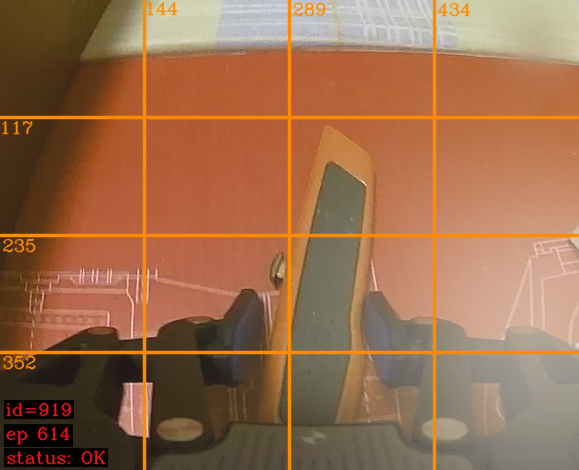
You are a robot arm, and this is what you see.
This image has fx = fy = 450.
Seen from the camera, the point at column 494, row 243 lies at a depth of 19.3cm.
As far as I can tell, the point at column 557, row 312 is 17.9cm from the camera.
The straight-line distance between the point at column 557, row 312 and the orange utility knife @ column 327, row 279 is 11.3cm.
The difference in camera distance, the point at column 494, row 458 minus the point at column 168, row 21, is -19.3cm.
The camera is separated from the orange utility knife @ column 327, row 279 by 15.7cm.
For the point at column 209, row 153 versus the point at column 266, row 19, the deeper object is the point at column 266, row 19.
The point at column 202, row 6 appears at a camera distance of 25.4cm.
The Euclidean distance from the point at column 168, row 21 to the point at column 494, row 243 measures 22.3cm.
